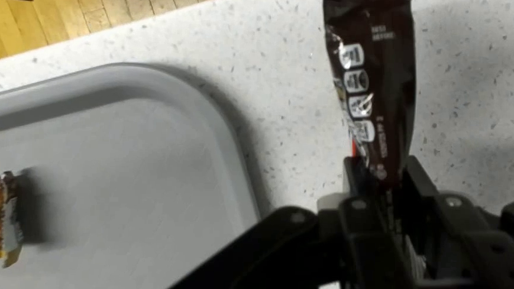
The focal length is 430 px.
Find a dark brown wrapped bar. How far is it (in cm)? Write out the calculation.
Position in the image: (373, 66)
Opposite edges: (341, 106), (414, 101)
Span in pixels = sqrt((414 - 341)**2 + (106 - 101)**2) = 73 px
Physical span ~ 2.3 cm
Depth = focal length * physical span / span in pixels = 430 * 2.3 / 73 = 13.5 cm
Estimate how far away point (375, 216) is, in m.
0.117
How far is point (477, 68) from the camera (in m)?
0.224
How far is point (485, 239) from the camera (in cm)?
10.1
